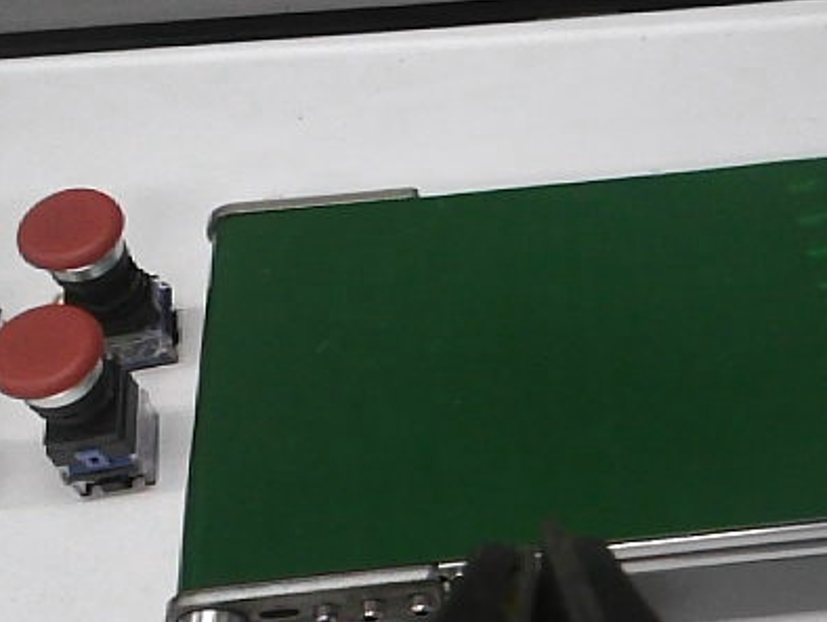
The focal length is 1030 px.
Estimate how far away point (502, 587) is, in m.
0.097
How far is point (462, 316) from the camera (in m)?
0.359
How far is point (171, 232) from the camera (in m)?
0.474
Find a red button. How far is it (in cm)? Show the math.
Pixel: (72, 230)
Edge pixels: (19, 230), (122, 230)
Span in the image = 122 - 19 = 103 px
True span: about 3.7 cm
Depth = focal length * true span / span in the image = 1030 * 3.7 / 103 = 37.0 cm
